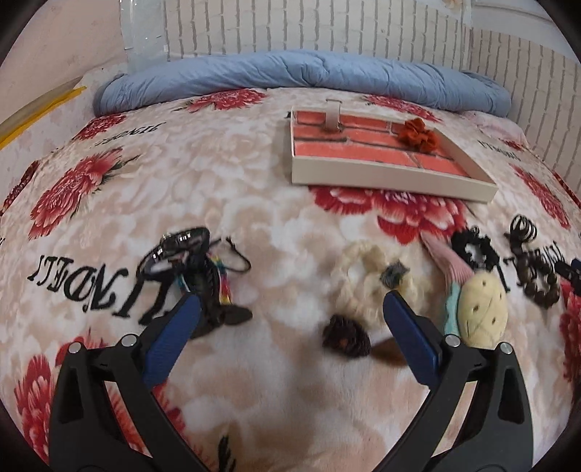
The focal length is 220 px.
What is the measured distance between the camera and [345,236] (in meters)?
0.205

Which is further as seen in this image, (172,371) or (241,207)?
(241,207)

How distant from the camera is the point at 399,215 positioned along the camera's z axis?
0.229m

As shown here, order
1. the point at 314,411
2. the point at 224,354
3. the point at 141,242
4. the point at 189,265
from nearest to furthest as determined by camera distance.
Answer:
1. the point at 314,411
2. the point at 224,354
3. the point at 189,265
4. the point at 141,242

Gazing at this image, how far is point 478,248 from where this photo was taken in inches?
7.63

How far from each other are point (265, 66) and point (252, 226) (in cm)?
72.2

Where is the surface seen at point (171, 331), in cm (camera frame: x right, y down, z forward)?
(-4.8, 4.1, 7.6)

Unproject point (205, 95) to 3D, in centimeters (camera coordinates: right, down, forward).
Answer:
(-31.5, -50.3, 67.7)

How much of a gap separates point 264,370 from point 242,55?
0.954m

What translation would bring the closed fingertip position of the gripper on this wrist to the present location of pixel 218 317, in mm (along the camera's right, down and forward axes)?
(-47, 22, 4)

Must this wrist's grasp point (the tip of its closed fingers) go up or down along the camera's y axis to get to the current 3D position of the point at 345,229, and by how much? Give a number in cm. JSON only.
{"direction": "up", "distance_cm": 3.6}

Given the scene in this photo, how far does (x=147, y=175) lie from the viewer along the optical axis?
0.912ft

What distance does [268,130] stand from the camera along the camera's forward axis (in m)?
0.381

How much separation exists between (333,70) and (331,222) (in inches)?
28.75

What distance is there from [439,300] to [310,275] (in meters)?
0.115

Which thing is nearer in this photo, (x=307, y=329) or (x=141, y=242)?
(x=307, y=329)

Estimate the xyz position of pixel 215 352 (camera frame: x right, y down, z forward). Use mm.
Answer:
(-50, 81, 129)

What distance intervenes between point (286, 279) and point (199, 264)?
0.068 metres

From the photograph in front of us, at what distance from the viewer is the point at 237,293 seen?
0.163 meters

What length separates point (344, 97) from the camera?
0.609 meters

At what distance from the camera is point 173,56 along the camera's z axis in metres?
0.832

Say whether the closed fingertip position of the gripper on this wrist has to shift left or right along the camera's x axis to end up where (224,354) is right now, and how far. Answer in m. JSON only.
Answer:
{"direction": "left", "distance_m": 0.044}

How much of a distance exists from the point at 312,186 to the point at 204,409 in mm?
243

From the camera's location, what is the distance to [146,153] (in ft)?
1.100

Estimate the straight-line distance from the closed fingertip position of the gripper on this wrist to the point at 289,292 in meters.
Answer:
0.037

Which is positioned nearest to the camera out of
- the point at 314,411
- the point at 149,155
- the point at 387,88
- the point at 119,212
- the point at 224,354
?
the point at 314,411

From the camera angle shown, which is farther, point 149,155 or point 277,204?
point 149,155
